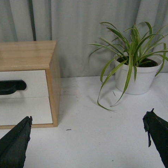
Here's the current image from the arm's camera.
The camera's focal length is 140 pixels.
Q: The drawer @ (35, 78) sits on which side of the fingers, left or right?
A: Left
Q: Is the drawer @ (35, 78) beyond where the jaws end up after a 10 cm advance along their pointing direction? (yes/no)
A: Yes
